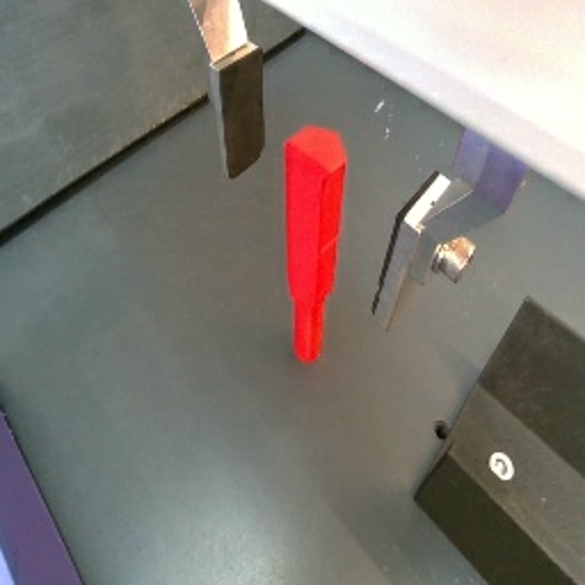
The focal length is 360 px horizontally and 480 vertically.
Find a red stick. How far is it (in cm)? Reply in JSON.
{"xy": [316, 158], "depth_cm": 12.1}
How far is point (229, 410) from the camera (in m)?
0.187
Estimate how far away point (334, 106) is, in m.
0.315
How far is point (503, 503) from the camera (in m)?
0.118
